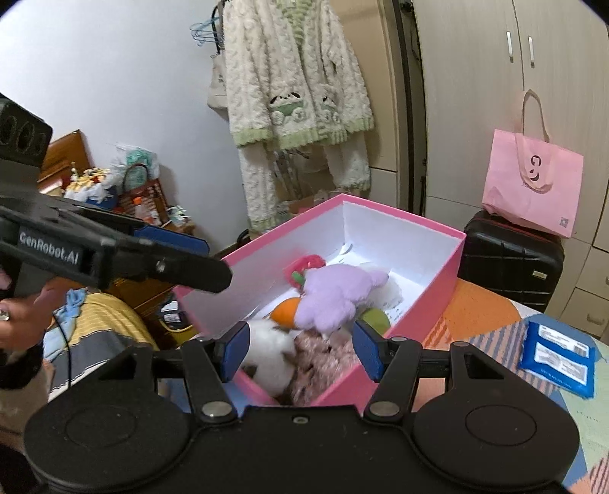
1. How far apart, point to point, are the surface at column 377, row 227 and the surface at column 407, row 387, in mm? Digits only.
362
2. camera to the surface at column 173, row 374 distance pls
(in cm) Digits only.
8.9
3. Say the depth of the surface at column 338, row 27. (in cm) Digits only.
78.2
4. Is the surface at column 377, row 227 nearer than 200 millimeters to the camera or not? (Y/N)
N
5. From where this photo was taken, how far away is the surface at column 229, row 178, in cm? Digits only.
151.3
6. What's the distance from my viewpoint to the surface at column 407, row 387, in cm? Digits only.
6.5
